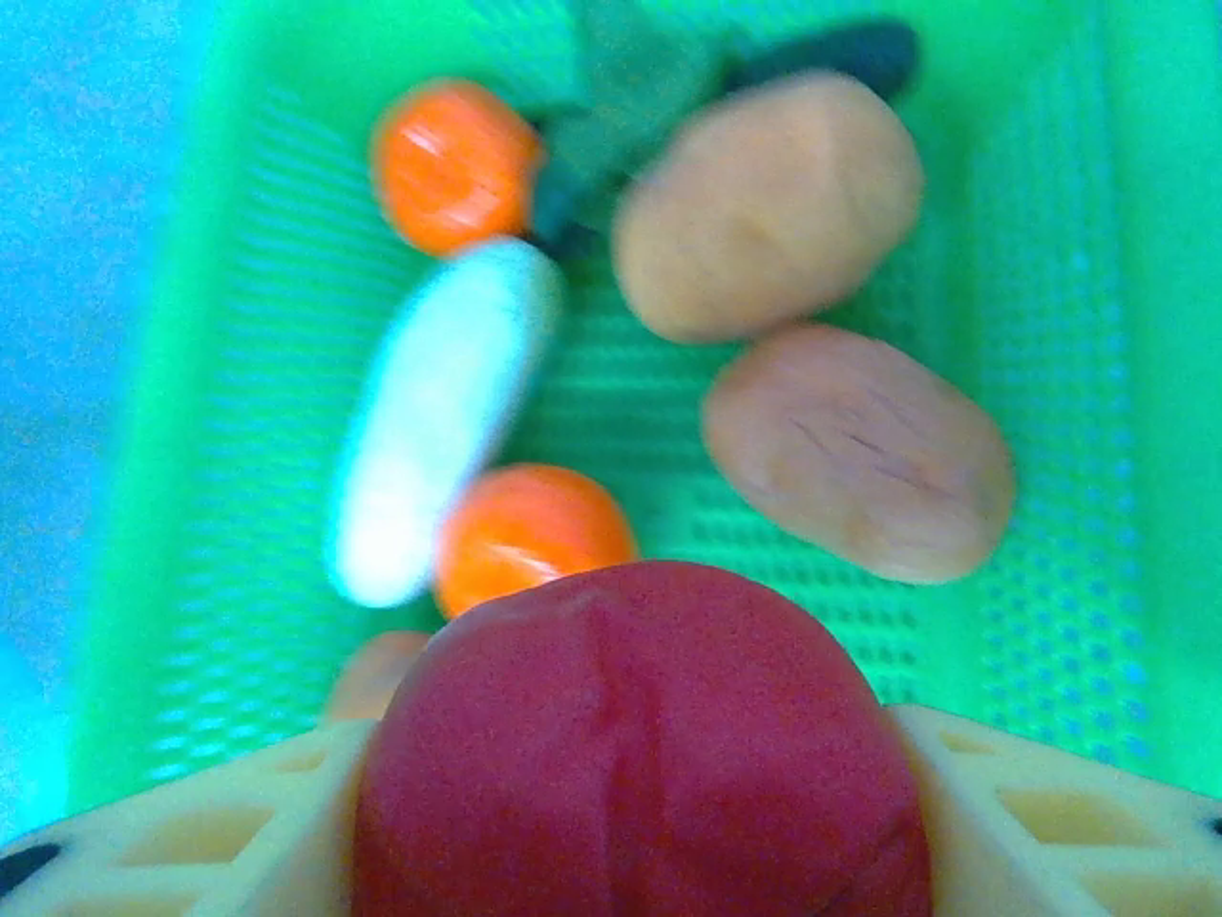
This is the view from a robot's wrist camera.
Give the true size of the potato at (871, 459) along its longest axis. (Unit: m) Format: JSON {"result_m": 0.087}
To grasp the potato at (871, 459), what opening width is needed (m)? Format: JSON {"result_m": 0.056}
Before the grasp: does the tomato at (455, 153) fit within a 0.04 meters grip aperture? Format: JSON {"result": false}
